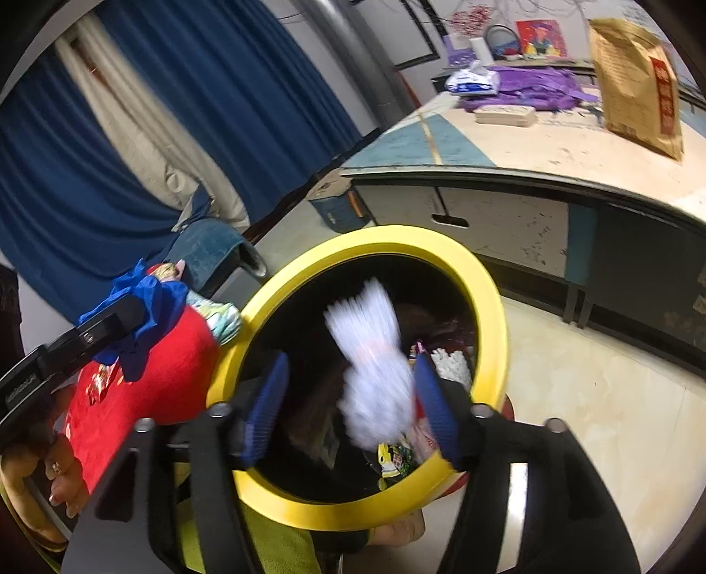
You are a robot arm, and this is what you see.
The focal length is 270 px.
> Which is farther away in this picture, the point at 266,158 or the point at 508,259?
point at 266,158
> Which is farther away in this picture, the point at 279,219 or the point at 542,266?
point at 279,219
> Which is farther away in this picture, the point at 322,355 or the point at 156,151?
point at 156,151
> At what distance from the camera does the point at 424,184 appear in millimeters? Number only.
554
